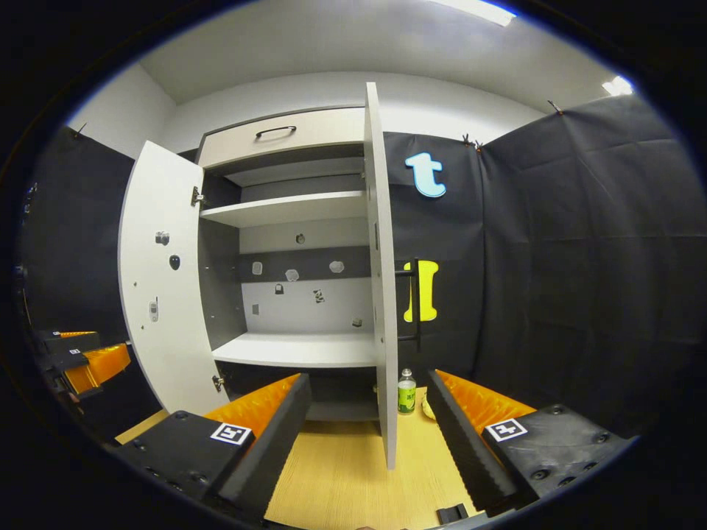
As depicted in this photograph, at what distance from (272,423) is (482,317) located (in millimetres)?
1058

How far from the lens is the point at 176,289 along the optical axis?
0.450 metres

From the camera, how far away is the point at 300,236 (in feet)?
2.580

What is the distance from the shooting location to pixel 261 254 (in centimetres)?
79.0

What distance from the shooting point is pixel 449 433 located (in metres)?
0.079

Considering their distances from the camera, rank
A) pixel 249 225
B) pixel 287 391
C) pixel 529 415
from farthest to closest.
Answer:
pixel 249 225 > pixel 287 391 > pixel 529 415

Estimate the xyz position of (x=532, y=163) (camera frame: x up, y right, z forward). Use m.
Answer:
(0.510, 0.766, 0.711)

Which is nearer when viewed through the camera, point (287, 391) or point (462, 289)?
point (287, 391)

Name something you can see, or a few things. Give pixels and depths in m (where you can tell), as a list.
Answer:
- wooden floor [342, 478]
- green-labelled bottle [406, 391]: 0.558 m

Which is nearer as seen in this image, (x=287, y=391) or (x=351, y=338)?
(x=287, y=391)

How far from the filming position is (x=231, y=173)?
2.149ft

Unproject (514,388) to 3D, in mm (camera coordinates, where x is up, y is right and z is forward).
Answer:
(-602, 686, 706)

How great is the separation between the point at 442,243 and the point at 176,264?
3.101 feet

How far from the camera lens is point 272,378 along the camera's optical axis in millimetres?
694

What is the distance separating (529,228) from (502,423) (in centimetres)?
100.8

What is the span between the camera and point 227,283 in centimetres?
70.2

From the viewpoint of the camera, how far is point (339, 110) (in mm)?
568

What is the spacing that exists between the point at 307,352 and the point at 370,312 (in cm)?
27.6
